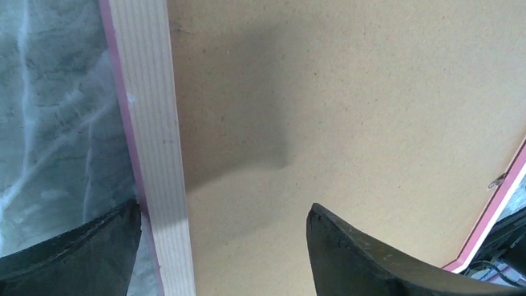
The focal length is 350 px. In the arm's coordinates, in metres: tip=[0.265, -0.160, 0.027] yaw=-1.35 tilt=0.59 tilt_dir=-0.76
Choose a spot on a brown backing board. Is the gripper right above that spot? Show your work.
Brown backing board: pixel (364, 81)
Where the gripper would land: (208, 190)
Gap right in the picture ≈ 0.082 m
Gap up in the picture ≈ 0.041 m
Picture right, in the arm's axes = (cos(yaw), sin(yaw)) = (cos(-1.35), sin(-1.35)) = (0.219, -0.976)
Picture up, in the arm's axes = (-sin(yaw), cos(yaw)) = (0.976, 0.219)
Move = gap right × picture right + gap up × picture up = 0.082 × (0.219, -0.976) + 0.041 × (0.976, 0.219) = (0.058, -0.071) m
Goal = tip + move = (0.265, -0.160) + (0.058, -0.071) = (0.323, -0.231) m
Distance to move = √(0.058² + (-0.071)²) = 0.092 m
Lined up (within 0.02 m)? 0.092 ≥ 0.02, so no
